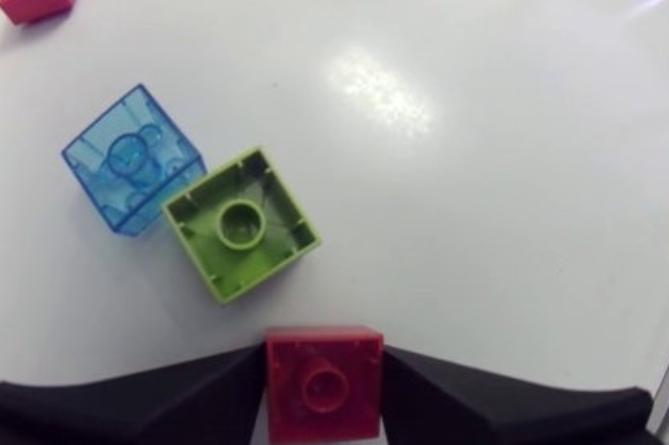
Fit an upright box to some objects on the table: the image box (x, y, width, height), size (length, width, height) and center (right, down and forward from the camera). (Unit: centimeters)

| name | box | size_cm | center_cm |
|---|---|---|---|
| green toy block | [164, 149, 157, 155] | [3.3, 3.2, 2.2] | [-2.7, 0.2, 10.3] |

